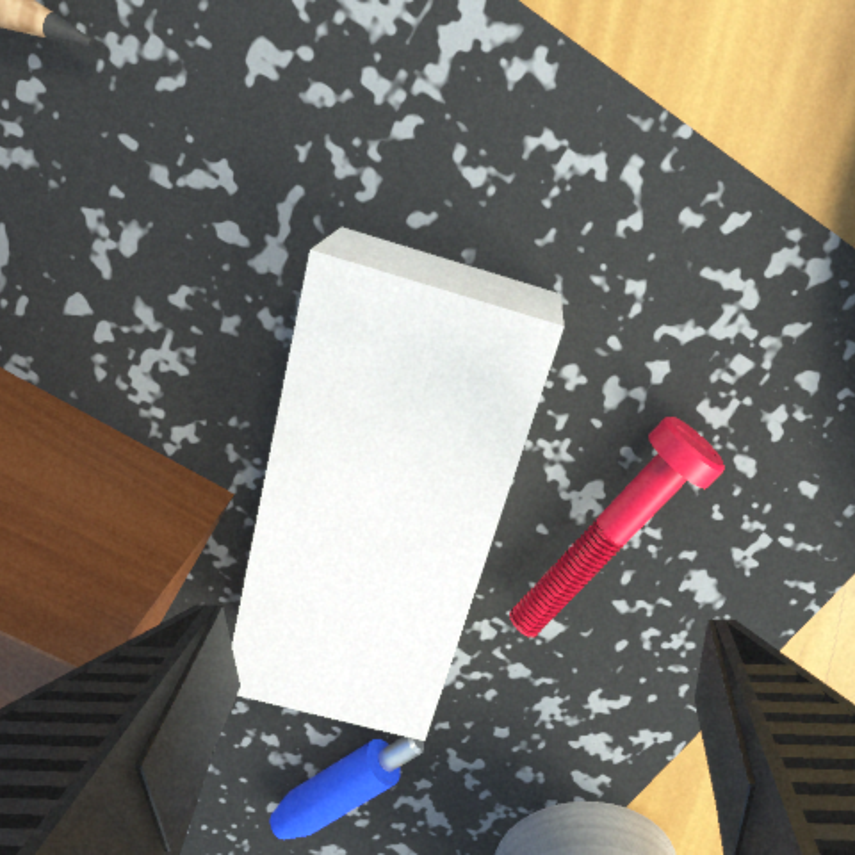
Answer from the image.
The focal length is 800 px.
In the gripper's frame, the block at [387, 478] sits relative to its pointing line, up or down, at 0.014 m up.
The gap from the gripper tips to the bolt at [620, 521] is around 0.047 m.
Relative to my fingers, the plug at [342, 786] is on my left.
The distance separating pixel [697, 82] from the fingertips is 0.103 m.
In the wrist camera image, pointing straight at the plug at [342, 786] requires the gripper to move down.
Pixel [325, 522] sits 0.039 m from the gripper's fingertips.
